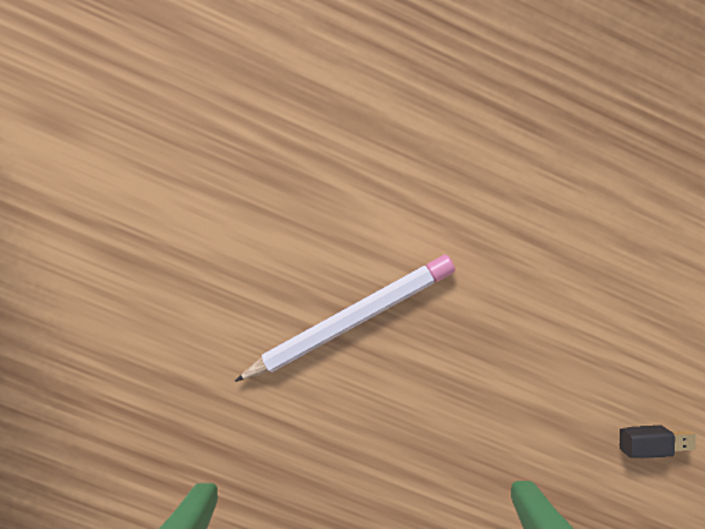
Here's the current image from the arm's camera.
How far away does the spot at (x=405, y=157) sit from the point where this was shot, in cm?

27.2 cm

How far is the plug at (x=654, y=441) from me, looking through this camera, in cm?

28.0 cm

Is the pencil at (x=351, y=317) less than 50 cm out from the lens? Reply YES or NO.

YES

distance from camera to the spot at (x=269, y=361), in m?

0.269 m

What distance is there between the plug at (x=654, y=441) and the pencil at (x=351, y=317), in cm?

15.6 cm

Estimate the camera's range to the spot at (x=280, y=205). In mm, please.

271 mm

